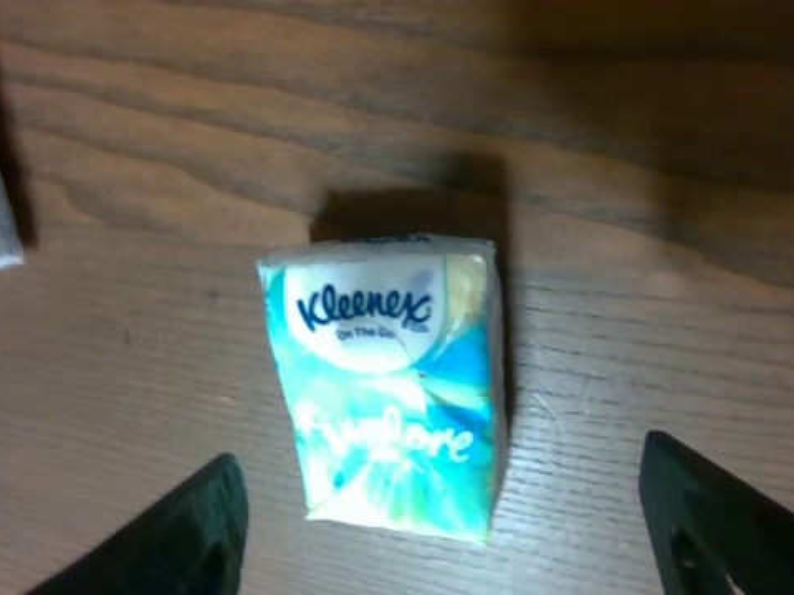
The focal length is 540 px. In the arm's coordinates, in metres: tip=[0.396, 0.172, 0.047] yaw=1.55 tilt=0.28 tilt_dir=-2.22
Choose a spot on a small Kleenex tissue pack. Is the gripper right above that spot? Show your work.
Small Kleenex tissue pack: pixel (384, 304)
Where the gripper would land: (454, 422)
Gap right in the image: about -0.015 m
Gap up in the image: about 0.027 m
Image right, in the arm's axes = (cos(yaw), sin(yaw)) = (cos(1.55), sin(1.55)) = (0.021, 1.000)
Image up, in the arm's axes = (-sin(yaw), cos(yaw)) = (-1.000, 0.021)
Move = gap right * image right + gap up * image up = -0.015 * (0.021, 1.000) + 0.027 * (-1.000, 0.021) = (-0.027, -0.014) m
New position = tip + move = (0.396, 0.172) + (-0.027, -0.014) = (0.369, 0.158) m
Distance to move = sqrt((-0.027)^2 + (-0.014)^2) = 0.030 m
Lined up (within 0.02 m)? 0.030 >= 0.02, so no
